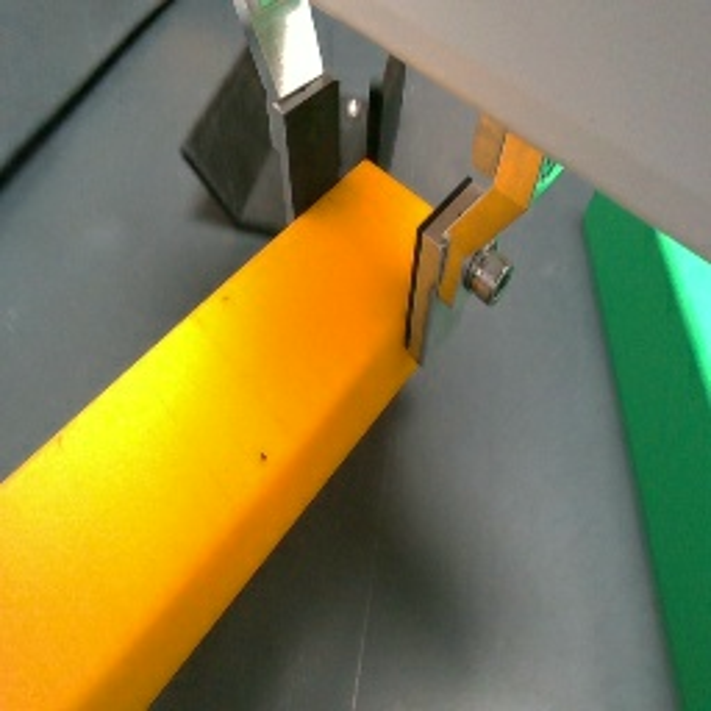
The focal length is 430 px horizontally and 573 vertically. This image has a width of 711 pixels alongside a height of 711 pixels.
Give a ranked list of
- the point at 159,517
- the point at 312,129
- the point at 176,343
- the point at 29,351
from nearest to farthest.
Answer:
1. the point at 159,517
2. the point at 176,343
3. the point at 312,129
4. the point at 29,351

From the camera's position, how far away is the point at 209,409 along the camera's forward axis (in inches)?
5.17

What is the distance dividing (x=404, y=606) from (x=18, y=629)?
0.376 ft

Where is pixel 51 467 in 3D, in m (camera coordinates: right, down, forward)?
(-0.083, 0.024, 0.120)

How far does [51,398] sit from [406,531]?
0.162 m

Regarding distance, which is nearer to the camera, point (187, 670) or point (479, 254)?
point (479, 254)

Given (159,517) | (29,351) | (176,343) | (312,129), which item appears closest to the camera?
(159,517)

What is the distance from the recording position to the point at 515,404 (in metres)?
0.200

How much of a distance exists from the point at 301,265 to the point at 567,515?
13.1cm

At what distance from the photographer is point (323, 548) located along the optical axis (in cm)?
16.6

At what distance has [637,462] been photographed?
7.11 inches

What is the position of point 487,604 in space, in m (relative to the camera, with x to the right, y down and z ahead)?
(0.051, 0.069, 0.158)

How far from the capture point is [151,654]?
111 mm

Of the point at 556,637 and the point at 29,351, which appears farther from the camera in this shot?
the point at 29,351

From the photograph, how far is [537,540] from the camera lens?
0.559 ft

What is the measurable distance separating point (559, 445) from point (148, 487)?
0.165m

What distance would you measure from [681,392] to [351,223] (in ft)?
0.436

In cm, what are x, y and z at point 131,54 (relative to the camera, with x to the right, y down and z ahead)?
(-17.4, -18.3, 34.7)

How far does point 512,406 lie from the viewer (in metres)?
0.199

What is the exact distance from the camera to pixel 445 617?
0.156 m

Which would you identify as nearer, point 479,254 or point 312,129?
point 479,254

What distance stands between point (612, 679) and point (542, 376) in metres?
0.097

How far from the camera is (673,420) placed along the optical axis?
6.39 inches
